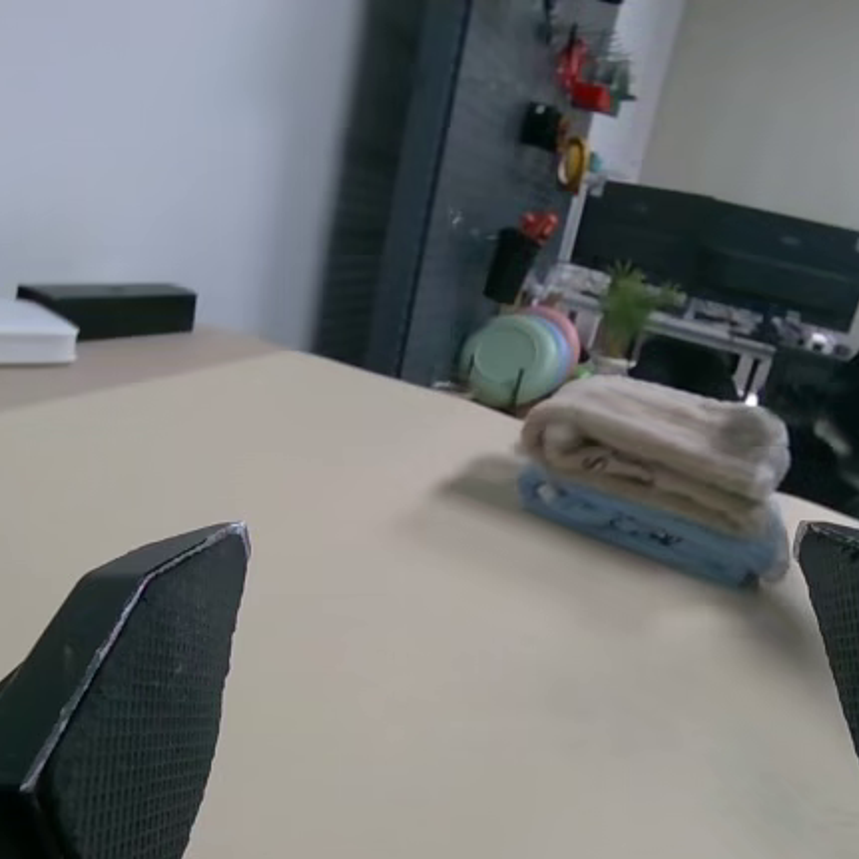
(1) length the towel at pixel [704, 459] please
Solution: 14.8 centimetres
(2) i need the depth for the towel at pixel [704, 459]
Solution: 45.5 centimetres
